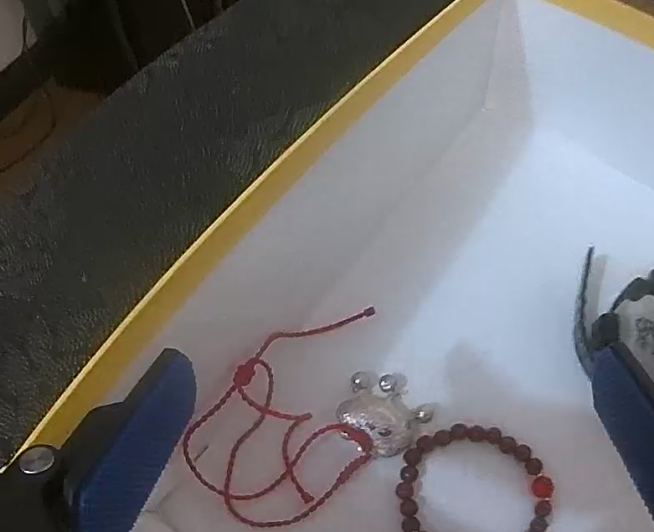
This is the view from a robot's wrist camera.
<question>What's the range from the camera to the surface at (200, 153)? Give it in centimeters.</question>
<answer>31 cm</answer>
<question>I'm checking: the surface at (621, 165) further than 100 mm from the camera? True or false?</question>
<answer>true</answer>
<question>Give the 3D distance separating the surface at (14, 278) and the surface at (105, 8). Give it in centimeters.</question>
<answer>73 cm</answer>
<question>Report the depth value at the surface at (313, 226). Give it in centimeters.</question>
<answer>20 cm</answer>
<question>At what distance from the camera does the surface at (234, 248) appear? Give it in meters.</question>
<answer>0.16 m</answer>
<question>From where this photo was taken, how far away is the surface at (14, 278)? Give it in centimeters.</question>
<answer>27 cm</answer>
